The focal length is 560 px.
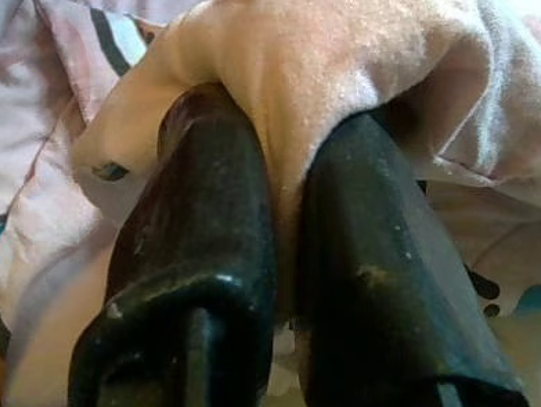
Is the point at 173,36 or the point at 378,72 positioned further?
the point at 173,36

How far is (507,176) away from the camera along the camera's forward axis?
0.311 feet

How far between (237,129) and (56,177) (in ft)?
0.57

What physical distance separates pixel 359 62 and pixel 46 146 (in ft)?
0.59

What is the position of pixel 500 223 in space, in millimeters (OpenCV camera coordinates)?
(91, 7, 222)

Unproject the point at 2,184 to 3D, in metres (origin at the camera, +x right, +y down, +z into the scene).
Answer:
(-0.103, -0.007, 0.209)

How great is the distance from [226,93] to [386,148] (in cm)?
2.4

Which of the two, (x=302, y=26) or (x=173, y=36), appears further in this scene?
(x=173, y=36)

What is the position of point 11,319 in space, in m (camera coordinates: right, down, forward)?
(-0.093, 0.041, 0.202)

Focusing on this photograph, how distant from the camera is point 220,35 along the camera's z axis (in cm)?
7.9

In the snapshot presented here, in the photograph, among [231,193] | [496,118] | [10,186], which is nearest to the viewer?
[231,193]

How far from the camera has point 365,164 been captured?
0.06 metres

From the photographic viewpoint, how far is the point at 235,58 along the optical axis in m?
0.07

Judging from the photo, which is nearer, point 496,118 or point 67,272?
point 496,118

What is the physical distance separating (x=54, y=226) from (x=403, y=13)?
0.18 m

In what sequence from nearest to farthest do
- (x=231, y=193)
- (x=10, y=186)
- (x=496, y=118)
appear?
1. (x=231, y=193)
2. (x=496, y=118)
3. (x=10, y=186)

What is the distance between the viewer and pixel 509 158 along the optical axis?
0.312ft

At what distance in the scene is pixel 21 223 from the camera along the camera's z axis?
20.8 centimetres

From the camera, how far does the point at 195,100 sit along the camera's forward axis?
0.07 meters

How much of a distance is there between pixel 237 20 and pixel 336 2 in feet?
0.05

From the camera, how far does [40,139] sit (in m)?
0.22

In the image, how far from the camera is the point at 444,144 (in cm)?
8.4
